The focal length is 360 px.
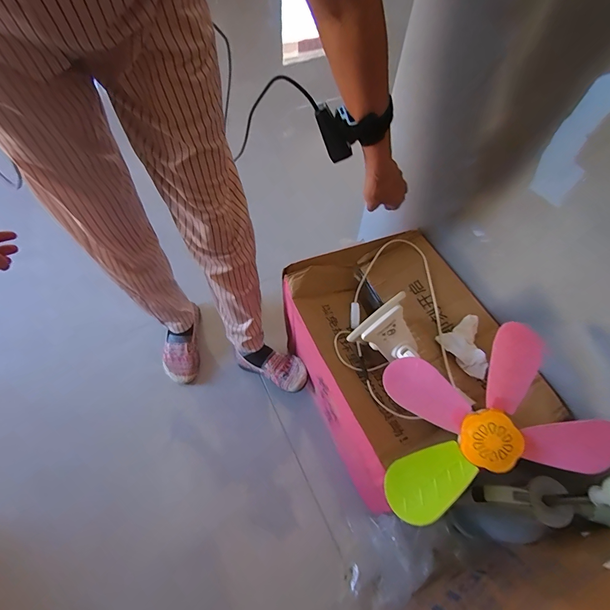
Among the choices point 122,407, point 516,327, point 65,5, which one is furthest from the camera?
point 122,407

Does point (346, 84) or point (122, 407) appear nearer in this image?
point (346, 84)

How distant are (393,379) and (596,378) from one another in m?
0.290

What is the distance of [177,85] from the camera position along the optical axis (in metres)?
0.435

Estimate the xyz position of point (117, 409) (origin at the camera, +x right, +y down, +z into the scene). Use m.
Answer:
(-0.574, 0.319, 1.094)

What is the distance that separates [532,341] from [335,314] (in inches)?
12.33

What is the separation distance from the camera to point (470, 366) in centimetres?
59.5

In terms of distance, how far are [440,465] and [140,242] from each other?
0.623m

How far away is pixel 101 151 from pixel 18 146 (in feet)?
0.318

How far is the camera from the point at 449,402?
49.0cm

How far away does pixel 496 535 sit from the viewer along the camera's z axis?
0.621 meters

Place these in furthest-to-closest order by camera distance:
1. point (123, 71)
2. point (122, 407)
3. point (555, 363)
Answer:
point (122, 407)
point (555, 363)
point (123, 71)

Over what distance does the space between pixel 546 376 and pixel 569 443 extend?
0.147 metres

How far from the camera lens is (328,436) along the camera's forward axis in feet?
2.752

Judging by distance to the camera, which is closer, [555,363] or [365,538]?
[555,363]

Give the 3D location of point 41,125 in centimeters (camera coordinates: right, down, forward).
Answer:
(-32.3, -22.0, 43.8)

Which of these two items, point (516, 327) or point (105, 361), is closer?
point (516, 327)

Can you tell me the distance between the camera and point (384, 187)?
523 mm

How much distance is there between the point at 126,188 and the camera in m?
0.591

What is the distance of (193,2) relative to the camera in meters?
0.397

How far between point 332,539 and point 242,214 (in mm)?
667

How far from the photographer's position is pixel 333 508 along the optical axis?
2.495 ft

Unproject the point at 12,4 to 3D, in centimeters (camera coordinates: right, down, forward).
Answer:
(-25.1, -25.9, 30.8)
